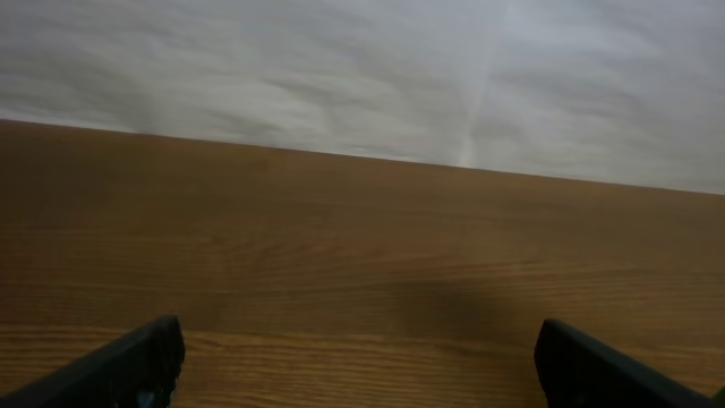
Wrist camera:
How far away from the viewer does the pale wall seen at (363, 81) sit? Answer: roughly 58.9 centimetres
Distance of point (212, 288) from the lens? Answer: roughly 33.9 centimetres
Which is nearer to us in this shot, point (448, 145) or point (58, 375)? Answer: point (58, 375)
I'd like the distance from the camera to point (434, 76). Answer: roughly 59.2 centimetres
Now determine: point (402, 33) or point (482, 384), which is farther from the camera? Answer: point (402, 33)
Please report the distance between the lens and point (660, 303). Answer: roughly 40.8 centimetres
